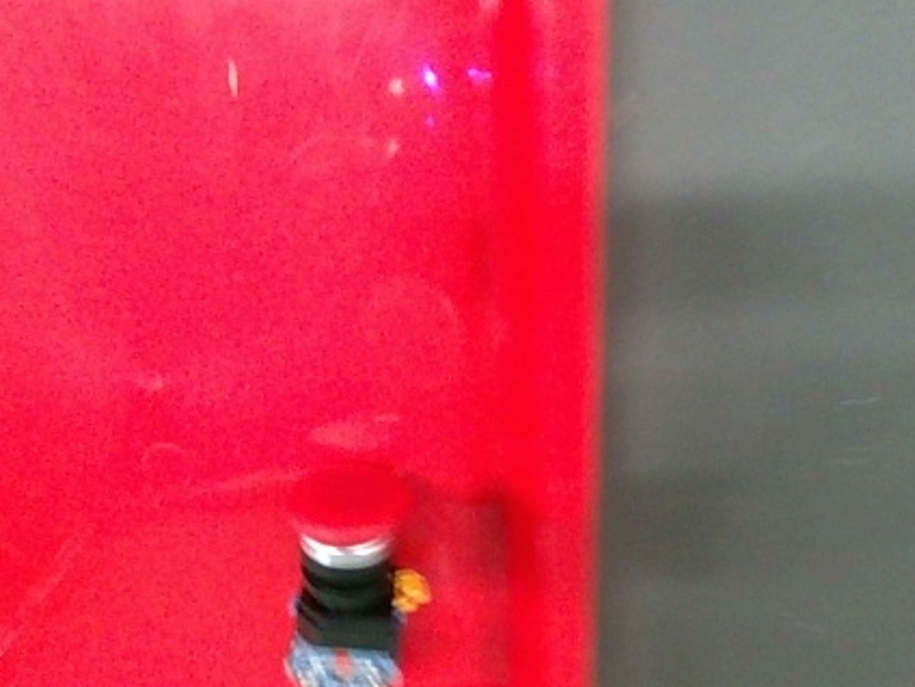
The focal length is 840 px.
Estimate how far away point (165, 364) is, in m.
0.250
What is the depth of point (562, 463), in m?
0.243
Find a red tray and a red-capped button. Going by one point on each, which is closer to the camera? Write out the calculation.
Red tray: pixel (145, 221), depth ≈ 23.2 cm
Red-capped button: pixel (346, 506), depth ≈ 26.6 cm
Comparison: 23.2 < 26.6
Closer to the camera: red tray
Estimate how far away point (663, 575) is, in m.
0.280
